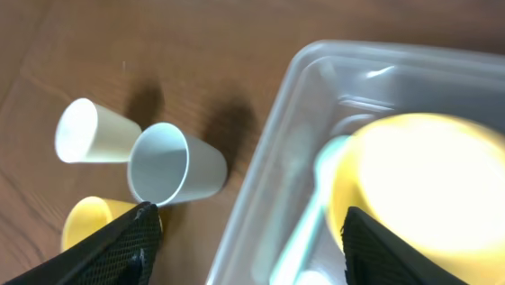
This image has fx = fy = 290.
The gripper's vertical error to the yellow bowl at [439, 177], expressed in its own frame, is 0.05 metres down.
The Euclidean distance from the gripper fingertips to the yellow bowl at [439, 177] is 0.17 metres.
